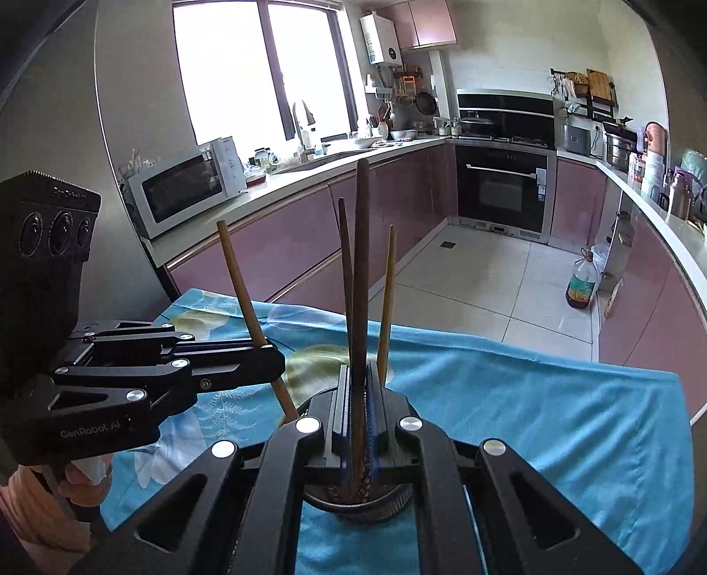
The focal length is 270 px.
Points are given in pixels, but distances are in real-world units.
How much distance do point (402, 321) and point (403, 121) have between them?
6.347 feet

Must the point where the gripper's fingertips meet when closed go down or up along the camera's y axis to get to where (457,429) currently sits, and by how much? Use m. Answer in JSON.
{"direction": "down", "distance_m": 0.082}

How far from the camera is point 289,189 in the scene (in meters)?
0.93

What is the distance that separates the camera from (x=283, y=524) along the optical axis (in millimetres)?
43

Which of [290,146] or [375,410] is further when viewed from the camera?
[290,146]

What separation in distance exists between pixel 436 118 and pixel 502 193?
965 mm

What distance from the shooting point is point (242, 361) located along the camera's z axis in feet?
0.37

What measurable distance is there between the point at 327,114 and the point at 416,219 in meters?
1.14

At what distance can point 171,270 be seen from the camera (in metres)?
0.66

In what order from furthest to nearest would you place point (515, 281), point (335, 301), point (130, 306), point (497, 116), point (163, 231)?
point (497, 116) → point (515, 281) → point (335, 301) → point (163, 231) → point (130, 306)

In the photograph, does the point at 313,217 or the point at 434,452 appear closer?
the point at 434,452

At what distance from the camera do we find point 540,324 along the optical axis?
47.80 inches

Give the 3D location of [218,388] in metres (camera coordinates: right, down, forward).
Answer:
(-0.059, 0.035, 0.103)

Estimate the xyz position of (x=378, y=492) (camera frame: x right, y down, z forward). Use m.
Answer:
(0.013, 0.106, 0.128)

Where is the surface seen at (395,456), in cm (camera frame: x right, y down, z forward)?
(1.2, 4.4, 7.0)

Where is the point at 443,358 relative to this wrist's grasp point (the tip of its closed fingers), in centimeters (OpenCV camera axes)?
(9.9, 2.3, 16.4)

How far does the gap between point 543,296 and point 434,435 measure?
171.4 cm

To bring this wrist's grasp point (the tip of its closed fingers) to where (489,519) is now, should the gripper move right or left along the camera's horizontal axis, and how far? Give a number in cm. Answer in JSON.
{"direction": "right", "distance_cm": 3.4}

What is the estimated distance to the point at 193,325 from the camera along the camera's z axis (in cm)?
43.9

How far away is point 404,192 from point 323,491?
66.80 inches

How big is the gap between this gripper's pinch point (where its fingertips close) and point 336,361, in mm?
199

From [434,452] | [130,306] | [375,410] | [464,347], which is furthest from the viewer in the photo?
[130,306]

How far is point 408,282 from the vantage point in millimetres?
1694

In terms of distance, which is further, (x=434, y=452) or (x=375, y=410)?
(x=375, y=410)

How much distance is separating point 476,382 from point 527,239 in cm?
217.1

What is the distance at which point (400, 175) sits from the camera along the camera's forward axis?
150.1 cm

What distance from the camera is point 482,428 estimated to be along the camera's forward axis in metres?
0.22
